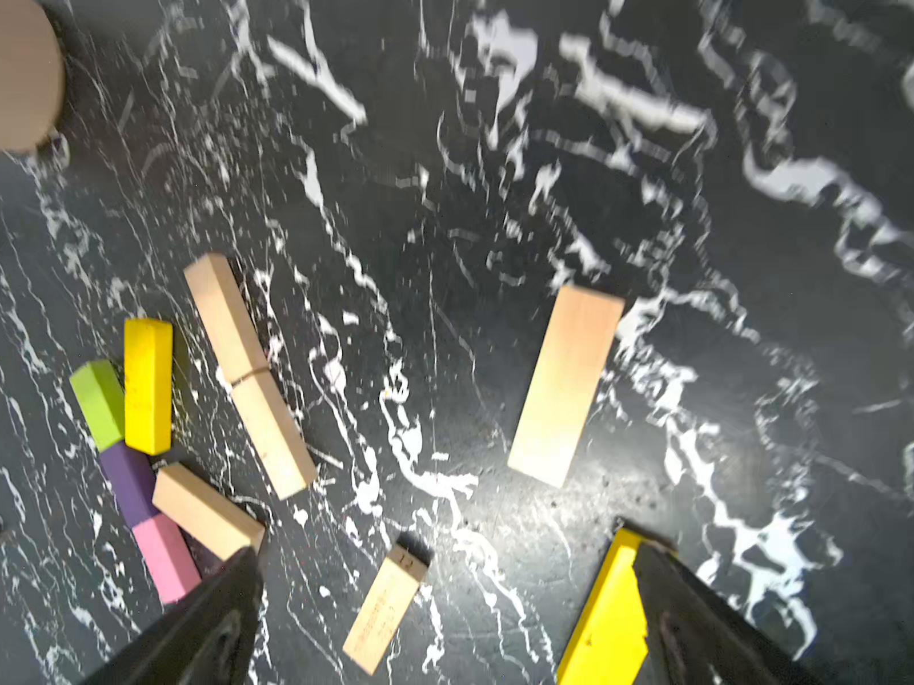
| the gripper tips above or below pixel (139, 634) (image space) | Above |
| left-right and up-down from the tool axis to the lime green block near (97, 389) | Left 27.8 centimetres, down 7.2 centimetres |
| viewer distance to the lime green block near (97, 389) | 29.8 centimetres |
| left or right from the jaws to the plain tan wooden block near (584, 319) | Right |
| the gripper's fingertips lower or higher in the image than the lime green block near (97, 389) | Lower |
